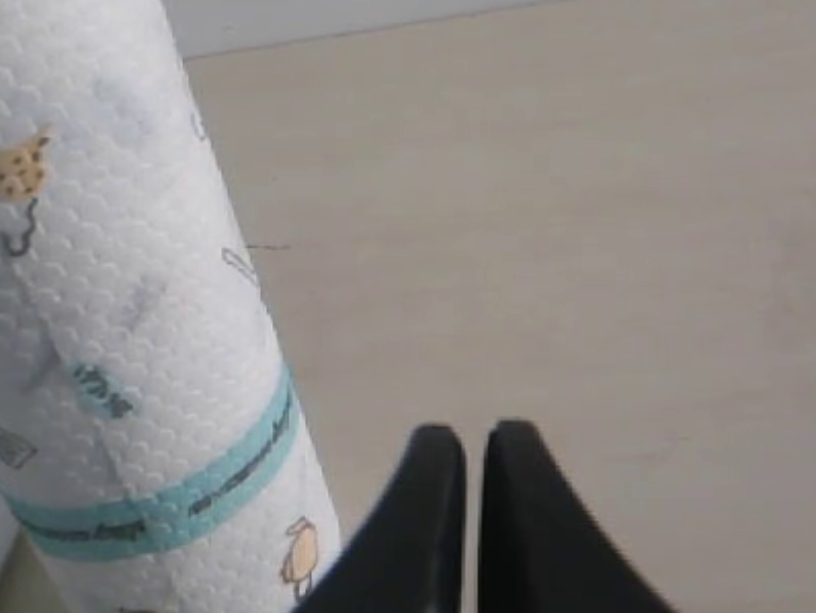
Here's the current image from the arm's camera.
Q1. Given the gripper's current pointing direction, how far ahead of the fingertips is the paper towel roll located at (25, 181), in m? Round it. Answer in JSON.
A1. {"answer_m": 0.10}

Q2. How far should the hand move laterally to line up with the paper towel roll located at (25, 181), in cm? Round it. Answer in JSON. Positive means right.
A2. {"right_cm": -9}

